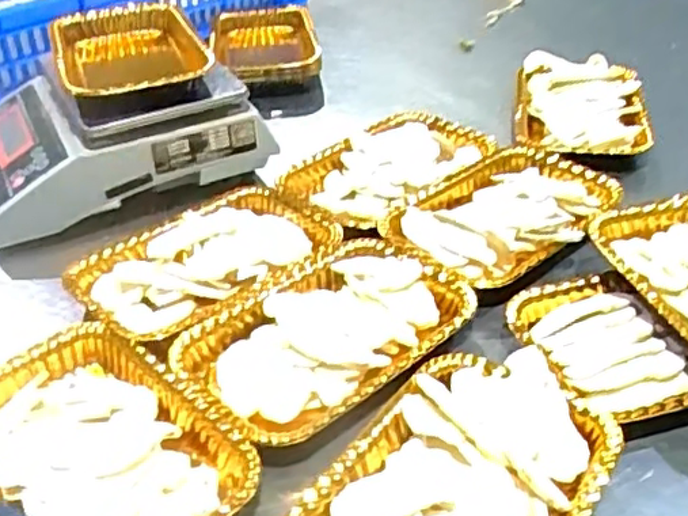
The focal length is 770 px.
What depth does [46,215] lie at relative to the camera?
60.2 cm

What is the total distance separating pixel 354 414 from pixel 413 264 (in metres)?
0.143

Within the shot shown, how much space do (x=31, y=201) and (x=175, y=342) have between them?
199 mm

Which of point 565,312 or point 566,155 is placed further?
point 566,155

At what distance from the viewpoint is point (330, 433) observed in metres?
0.441

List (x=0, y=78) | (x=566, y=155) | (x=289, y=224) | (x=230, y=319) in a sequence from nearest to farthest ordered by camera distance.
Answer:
(x=230, y=319), (x=289, y=224), (x=566, y=155), (x=0, y=78)

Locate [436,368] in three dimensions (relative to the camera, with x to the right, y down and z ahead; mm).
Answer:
(56, 67, 466)

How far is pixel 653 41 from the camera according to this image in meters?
0.946

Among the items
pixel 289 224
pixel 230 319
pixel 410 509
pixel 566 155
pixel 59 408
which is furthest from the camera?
pixel 566 155

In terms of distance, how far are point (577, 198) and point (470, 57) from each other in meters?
0.374

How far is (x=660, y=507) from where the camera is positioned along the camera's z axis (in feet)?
1.347

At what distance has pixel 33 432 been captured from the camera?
0.433m

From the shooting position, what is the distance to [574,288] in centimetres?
53.3

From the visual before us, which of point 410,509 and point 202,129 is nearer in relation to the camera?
point 410,509

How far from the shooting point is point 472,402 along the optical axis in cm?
44.1

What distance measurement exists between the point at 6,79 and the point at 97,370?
464mm

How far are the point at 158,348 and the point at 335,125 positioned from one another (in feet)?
1.513

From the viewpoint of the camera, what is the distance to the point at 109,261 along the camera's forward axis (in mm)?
570

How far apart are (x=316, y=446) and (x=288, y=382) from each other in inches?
1.83

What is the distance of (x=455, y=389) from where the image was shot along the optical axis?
0.454 metres

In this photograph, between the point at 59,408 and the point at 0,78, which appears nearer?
the point at 59,408

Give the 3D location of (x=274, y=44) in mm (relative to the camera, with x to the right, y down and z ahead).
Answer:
(-90, -279, 1005)

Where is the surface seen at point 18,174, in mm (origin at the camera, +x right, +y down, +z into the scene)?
(-254, -65, 600)
